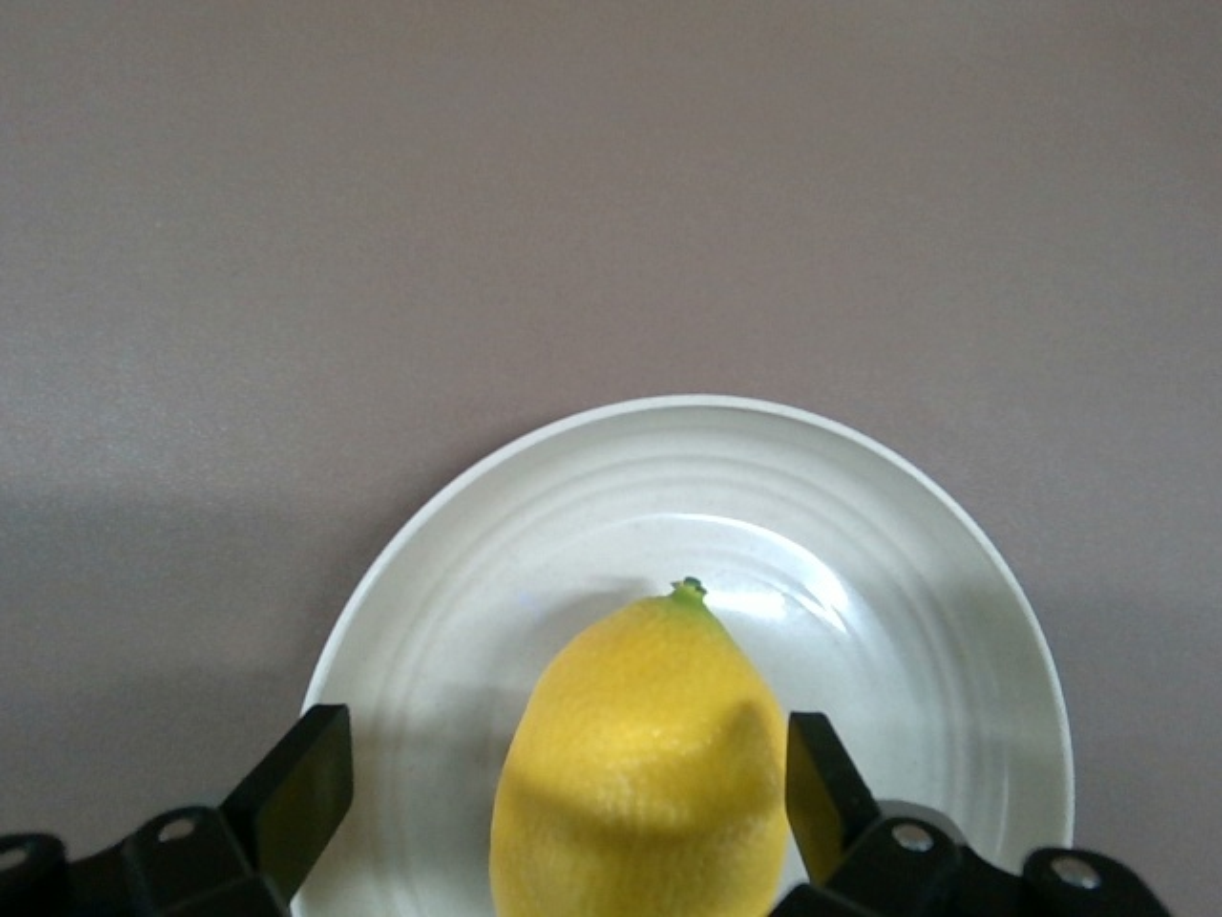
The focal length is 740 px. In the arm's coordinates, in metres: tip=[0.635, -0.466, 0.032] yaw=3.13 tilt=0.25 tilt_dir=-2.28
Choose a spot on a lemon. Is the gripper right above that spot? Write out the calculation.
Lemon: at (638, 807)
Where the gripper would land: (570, 746)
Error right in the picture ≈ 0.009 m
Error up in the picture ≈ -0.003 m
Picture right, in the arm's axes = (cos(yaw), sin(yaw)) = (cos(3.13), sin(3.13)) = (-1.000, 0.012)
Picture up, in the arm's axes = (-sin(yaw), cos(yaw)) = (-0.012, -1.000)
Move = error right × picture right + error up × picture up = 0.009 × (-1.000, 0.012) + (-0.003) × (-0.012, -1.000) = (-0.009, 0.003) m
Target = tip + move = (0.635, -0.466) + (-0.009, 0.003) = (0.626, -0.463) m
Length of the move = √((-0.009)² + 0.003²) = 0.009 m
Lined up (within 0.02 m)? 0.009 < 0.02, so yes
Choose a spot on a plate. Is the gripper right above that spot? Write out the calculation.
Plate: at (860, 587)
Where the gripper would land: (570, 746)
Error right in the picture ≈ 0.083 m
Error up in the picture ≈ 0.031 m
Picture right, in the arm's axes = (cos(yaw), sin(yaw)) = (cos(3.13), sin(3.13)) = (-1.000, 0.012)
Picture up, in the arm's axes = (-sin(yaw), cos(yaw)) = (-0.012, -1.000)
Move = error right × picture right + error up × picture up = 0.083 × (-1.000, 0.012) + 0.031 × (-0.012, -1.000) = (-0.083, -0.030) m
Target = tip + move = (0.635, -0.466) + (-0.083, -0.030) = (0.552, -0.496) m
Length of the move = √((-0.083)² + (-0.030)²) = 0.088 m
Lined up (within 0.02 m)? 0.088 ≥ 0.02, so no
